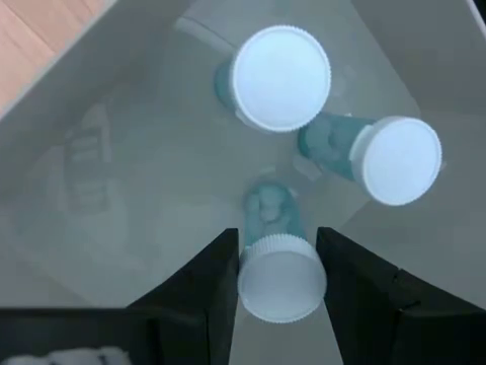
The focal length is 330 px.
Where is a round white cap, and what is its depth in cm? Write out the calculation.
Position in the image: (279, 74)
Endpoints: (280, 25), (280, 131)
Span in pixels = 131 - 25 = 106 px
Physical span ≈ 2.6 cm
Depth = focal length * physical span / span in pixels = 330 * 2.6 / 106 = 8.1 cm
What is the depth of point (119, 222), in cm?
14.7
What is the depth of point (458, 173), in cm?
13.7
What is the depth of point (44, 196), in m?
0.137
